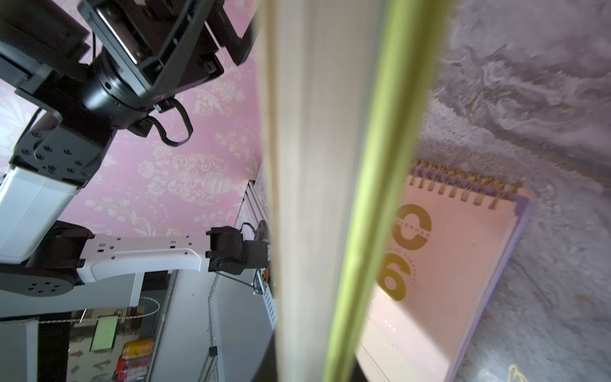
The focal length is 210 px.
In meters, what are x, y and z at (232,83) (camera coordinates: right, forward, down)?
(-0.212, 0.624, -0.283)

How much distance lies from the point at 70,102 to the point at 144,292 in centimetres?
95.8

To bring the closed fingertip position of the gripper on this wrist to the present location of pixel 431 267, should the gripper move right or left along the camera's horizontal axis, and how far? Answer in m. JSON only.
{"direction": "right", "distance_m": 0.097}

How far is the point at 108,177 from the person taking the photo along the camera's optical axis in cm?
59.9

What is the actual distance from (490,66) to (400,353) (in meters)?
0.269

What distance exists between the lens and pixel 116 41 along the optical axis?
12.7cm

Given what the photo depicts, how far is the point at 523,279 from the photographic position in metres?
0.174

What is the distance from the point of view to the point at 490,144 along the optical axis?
206 millimetres

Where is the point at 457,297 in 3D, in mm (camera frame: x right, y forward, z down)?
(106, 150, 72)

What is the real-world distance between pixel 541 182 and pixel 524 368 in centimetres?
13.6

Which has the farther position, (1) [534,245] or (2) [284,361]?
(1) [534,245]

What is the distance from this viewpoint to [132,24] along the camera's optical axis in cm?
13.4

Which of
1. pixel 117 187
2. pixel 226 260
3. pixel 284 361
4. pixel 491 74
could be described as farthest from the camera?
pixel 117 187

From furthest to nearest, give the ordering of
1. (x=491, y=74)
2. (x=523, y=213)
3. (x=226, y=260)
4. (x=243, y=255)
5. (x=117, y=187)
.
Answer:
1. (x=117, y=187)
2. (x=243, y=255)
3. (x=226, y=260)
4. (x=491, y=74)
5. (x=523, y=213)

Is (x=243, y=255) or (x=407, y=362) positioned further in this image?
(x=243, y=255)

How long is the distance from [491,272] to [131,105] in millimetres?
324

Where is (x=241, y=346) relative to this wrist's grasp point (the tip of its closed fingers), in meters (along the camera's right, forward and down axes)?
(-0.180, 0.501, 0.362)

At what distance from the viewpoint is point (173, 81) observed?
0.146 m

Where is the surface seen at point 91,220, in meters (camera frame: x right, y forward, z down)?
(-0.627, 0.627, 0.091)

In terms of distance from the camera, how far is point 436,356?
15.7cm

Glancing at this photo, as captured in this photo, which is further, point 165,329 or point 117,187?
point 165,329

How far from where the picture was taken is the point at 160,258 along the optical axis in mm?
399

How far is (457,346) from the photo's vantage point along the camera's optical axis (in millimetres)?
147

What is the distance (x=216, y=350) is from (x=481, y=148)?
912 millimetres

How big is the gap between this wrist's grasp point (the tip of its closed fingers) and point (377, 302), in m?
0.133

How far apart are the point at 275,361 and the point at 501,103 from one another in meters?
0.271

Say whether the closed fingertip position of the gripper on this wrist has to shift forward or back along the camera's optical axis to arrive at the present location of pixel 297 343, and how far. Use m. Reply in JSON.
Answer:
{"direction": "back", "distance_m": 0.029}
